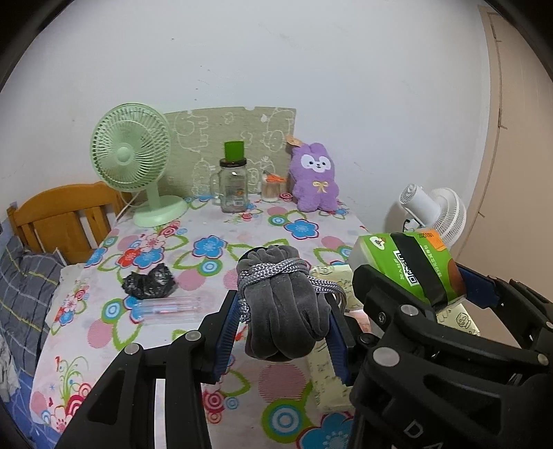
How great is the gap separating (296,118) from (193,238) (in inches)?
18.19

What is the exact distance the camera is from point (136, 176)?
38.4cm

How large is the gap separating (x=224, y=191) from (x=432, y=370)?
0.544m

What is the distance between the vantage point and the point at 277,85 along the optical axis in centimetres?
50.7

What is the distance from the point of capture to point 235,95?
1.665 ft

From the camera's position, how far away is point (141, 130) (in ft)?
1.076

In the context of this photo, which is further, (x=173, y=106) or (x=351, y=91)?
(x=351, y=91)

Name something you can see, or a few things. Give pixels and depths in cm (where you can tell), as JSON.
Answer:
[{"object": "green desk fan", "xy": [135, 162], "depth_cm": 36.1}, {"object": "black crumpled bag", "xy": [150, 285], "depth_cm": 29.7}, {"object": "small jar", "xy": [270, 188], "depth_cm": 61.0}, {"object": "floral table", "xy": [207, 242], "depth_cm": 44.8}, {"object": "clear pen case", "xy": [169, 307]}, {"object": "wooden chair", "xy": [66, 214]}]

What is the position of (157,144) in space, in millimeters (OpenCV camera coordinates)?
(-261, -208, 368)

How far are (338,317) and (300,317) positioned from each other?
0.054 ft

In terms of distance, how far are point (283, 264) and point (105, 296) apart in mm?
387

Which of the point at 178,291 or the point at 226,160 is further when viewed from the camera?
the point at 226,160

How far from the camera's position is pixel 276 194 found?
0.631 meters

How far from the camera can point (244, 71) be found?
0.467 metres

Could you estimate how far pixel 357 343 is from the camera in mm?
67

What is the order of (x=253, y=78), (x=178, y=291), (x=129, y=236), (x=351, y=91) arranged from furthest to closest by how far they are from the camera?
(x=351, y=91), (x=253, y=78), (x=129, y=236), (x=178, y=291)

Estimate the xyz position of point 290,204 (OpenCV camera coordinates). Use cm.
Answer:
(3.3, -10.8, 62.1)

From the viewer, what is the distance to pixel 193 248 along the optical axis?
0.427 m
